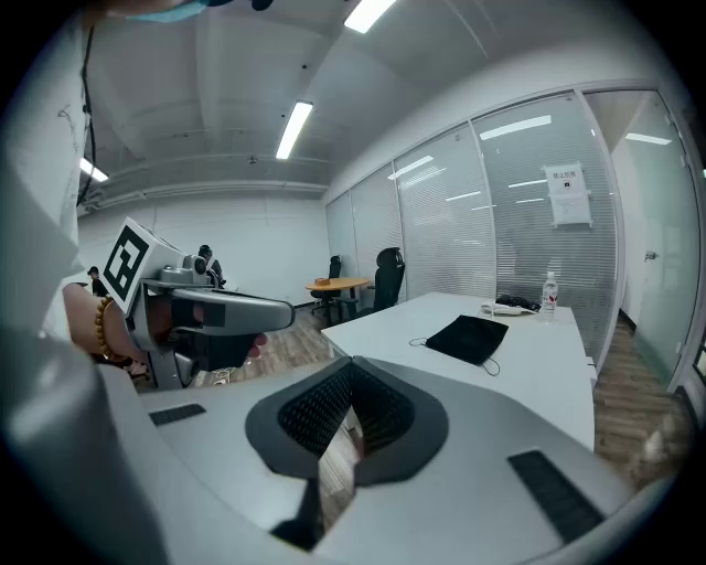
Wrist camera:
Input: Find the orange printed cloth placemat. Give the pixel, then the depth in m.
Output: The camera can't see the orange printed cloth placemat from here.
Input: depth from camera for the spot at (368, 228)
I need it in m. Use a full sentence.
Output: The spot at (368, 228) sits 2.65 meters from the camera.
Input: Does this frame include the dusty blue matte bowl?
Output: No.
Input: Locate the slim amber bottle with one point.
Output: I can't answer that: there isn't a slim amber bottle in the photo.
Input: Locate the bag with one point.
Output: (467, 338)
